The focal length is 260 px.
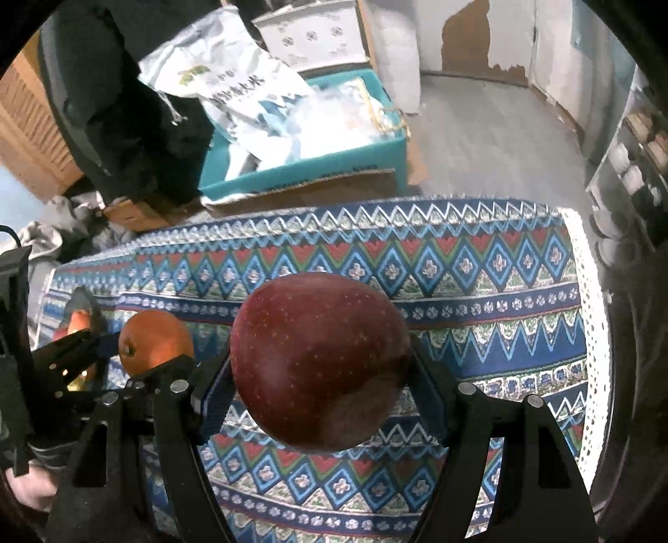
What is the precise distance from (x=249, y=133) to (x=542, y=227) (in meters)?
0.463

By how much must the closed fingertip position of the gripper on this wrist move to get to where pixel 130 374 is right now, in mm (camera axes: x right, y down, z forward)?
(-139, 38, 5)

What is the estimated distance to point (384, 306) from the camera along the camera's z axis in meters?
0.091

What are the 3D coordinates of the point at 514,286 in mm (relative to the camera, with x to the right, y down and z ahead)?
(183, 16, 197)

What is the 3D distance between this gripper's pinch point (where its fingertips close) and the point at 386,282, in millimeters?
126

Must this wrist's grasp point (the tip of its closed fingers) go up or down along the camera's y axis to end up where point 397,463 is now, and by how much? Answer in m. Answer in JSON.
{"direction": "down", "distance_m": 0.130}

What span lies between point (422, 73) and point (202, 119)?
4.112ft

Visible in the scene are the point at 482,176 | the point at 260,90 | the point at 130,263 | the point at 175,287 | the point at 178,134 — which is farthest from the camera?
the point at 482,176

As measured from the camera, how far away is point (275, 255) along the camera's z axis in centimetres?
26.7

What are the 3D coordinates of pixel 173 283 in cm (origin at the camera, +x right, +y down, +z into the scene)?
(-19.4, 1.8, 29.4)

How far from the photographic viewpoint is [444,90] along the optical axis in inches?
36.88

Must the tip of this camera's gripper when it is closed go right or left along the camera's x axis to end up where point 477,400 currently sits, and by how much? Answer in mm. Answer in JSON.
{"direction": "right", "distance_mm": 47}

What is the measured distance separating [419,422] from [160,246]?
1.236 ft

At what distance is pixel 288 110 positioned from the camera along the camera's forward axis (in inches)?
15.72

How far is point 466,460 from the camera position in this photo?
4.2 cm

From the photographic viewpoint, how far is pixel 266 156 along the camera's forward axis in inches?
16.13

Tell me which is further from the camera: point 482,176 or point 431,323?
point 482,176

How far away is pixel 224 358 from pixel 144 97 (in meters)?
0.603

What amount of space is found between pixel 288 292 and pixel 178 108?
47.6 centimetres

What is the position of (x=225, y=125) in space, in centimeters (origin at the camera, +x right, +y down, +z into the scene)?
(-17.7, -26.4, 39.2)

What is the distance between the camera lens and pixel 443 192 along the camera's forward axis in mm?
703

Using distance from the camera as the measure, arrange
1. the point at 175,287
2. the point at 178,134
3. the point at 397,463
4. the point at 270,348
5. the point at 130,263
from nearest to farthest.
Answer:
the point at 270,348
the point at 397,463
the point at 175,287
the point at 130,263
the point at 178,134

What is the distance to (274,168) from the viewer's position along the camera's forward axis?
0.362 metres

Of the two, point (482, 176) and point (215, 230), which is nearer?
point (215, 230)

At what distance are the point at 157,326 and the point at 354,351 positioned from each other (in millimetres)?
148

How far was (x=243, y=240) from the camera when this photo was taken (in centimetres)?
28.0

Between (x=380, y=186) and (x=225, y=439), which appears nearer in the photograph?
(x=225, y=439)
